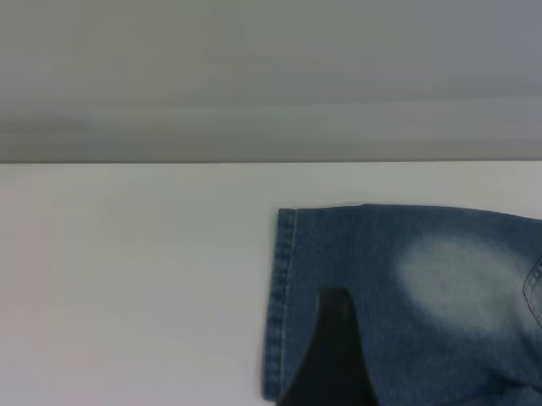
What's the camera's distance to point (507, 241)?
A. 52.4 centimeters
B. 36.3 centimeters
A.
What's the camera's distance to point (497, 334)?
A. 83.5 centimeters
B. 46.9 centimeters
B.
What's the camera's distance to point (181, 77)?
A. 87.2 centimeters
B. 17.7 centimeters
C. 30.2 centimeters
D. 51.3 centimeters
D.
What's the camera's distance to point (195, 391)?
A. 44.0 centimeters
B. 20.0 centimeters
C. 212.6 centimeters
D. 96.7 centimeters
A.
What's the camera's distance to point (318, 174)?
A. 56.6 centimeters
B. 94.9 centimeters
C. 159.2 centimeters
A.
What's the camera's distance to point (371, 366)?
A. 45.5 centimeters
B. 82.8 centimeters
A.
